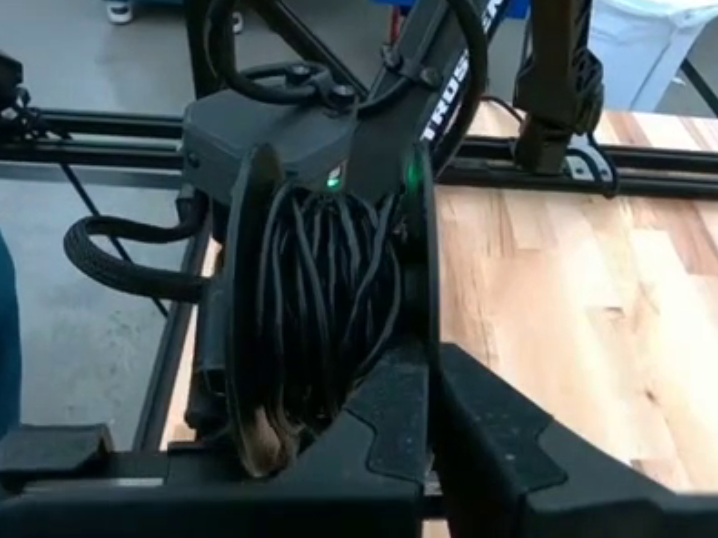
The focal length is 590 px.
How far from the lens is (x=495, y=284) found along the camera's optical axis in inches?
22.70

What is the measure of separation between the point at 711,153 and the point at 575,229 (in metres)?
0.248

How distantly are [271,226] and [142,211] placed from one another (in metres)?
1.687

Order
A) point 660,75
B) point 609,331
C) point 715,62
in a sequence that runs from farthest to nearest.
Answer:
point 715,62
point 660,75
point 609,331

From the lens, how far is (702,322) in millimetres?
562

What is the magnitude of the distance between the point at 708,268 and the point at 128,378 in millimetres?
1164

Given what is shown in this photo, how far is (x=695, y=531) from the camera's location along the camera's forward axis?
3.5 centimetres

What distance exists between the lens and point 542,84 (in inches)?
22.80

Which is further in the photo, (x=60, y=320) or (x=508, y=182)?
(x=60, y=320)

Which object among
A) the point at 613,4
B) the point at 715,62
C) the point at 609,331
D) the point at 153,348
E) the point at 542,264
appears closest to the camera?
the point at 609,331

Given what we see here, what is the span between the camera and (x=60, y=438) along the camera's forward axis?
21.8 centimetres

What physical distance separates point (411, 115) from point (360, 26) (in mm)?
2401

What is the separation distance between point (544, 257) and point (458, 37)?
13.99 inches

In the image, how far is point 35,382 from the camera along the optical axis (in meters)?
1.309

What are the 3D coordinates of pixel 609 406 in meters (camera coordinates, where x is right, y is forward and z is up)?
(0.213, 0.492, -0.116)

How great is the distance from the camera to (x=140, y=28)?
2391 mm

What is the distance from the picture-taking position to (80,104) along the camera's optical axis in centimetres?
203.4

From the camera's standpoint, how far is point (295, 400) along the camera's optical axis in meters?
0.114

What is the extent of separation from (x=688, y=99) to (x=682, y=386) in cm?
237.7

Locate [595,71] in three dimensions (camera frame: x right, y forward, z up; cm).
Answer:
(23.9, 58.3, 19.9)

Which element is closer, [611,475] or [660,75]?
[611,475]

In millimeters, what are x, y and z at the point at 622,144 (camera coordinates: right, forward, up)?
(341, 748, 161)

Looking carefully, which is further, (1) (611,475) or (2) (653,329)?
(2) (653,329)
